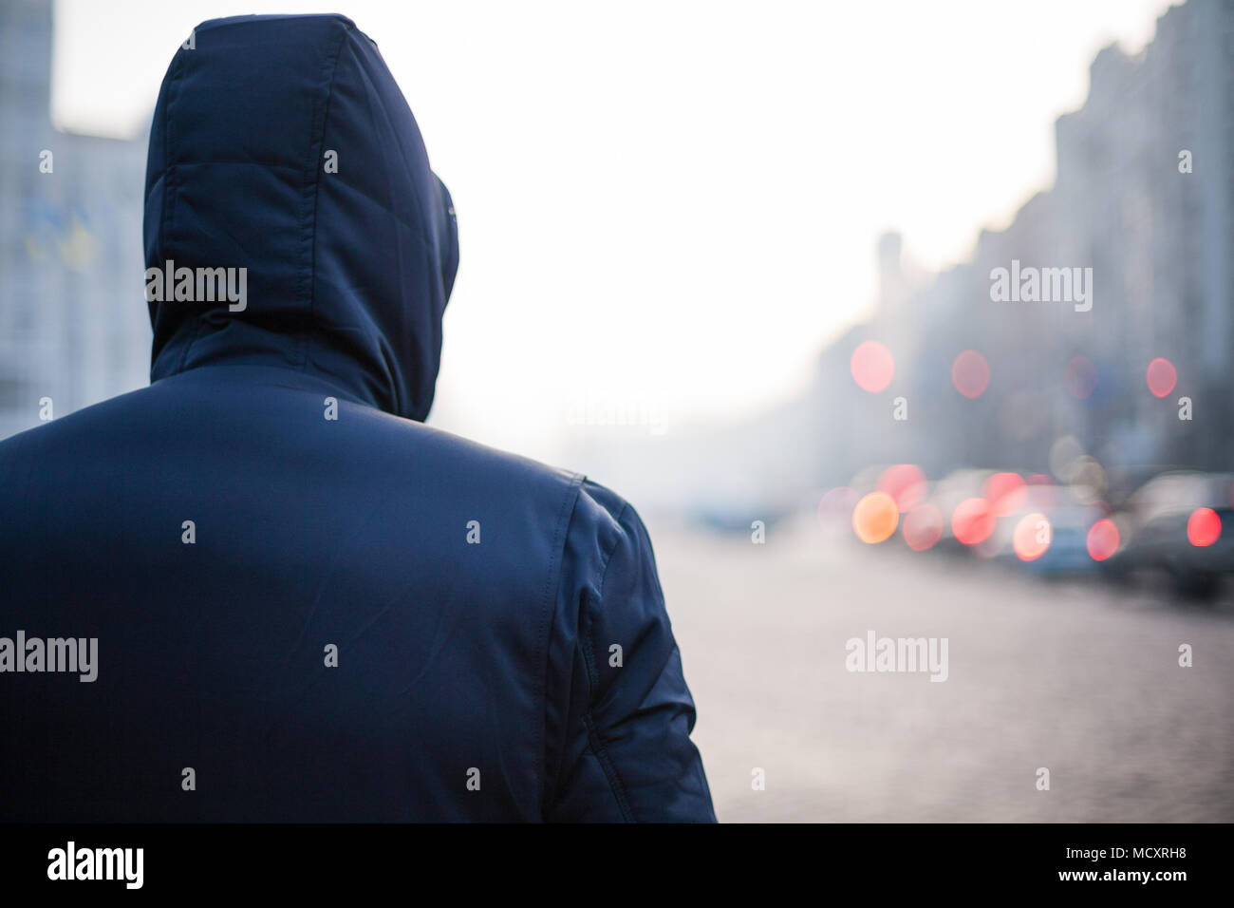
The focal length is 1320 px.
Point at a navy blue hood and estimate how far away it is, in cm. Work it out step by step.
Pixel: (300, 212)
Edges: (226, 19), (389, 411)
Size in pixels = √((389 − 226)² + (411 − 19)²) = 425 px
Physical size ≈ 36.0 cm
Distance = focal length × physical size ÷ size in pixels = 1320 × 36.0 ÷ 425 = 111.8 cm
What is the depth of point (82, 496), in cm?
100.6
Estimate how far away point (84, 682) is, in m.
0.995
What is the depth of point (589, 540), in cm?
105.4
